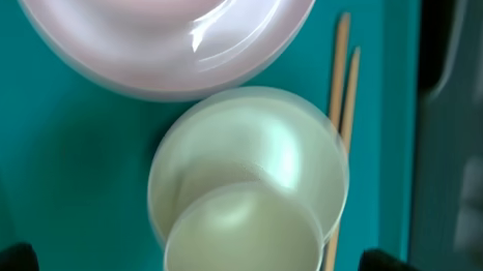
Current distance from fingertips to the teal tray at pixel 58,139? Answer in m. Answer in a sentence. The distance separating the teal tray at pixel 58,139 from the fingertips is 0.168 m.
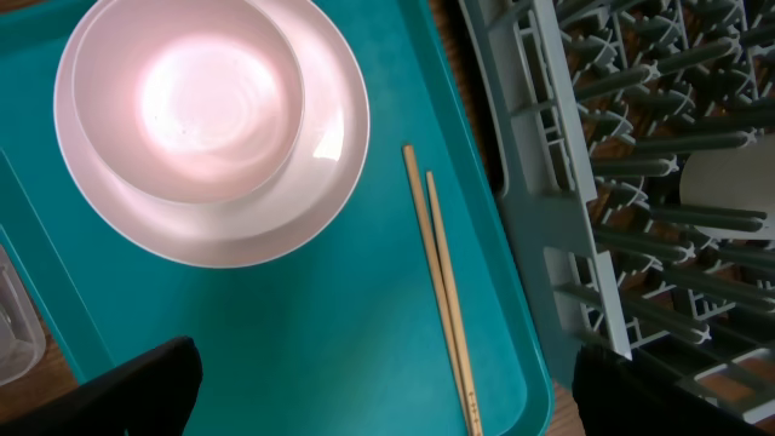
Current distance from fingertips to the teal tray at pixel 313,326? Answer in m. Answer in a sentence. The distance separating the teal tray at pixel 313,326 from the fingertips is 0.204 m.
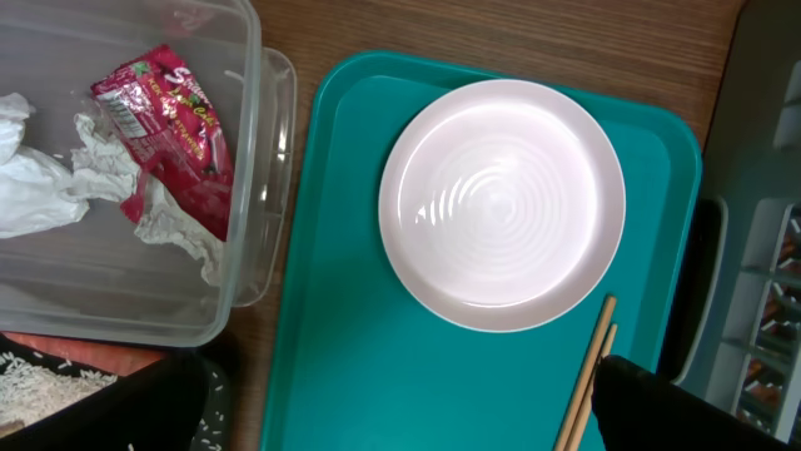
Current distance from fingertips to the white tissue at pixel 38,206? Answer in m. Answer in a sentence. The distance separating the white tissue at pixel 38,206 from the fingertips is 0.312 m.
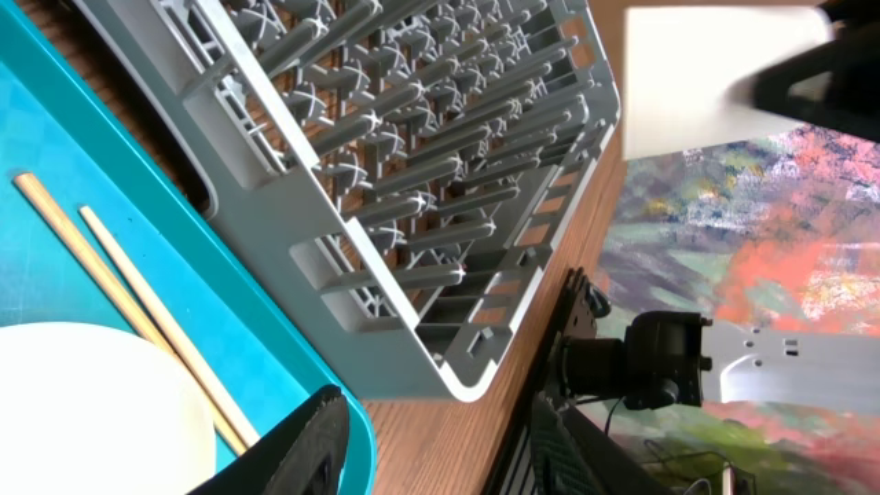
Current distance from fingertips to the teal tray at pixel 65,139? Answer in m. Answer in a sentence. The distance separating the teal tray at pixel 65,139 from the fingertips is 0.229 m.
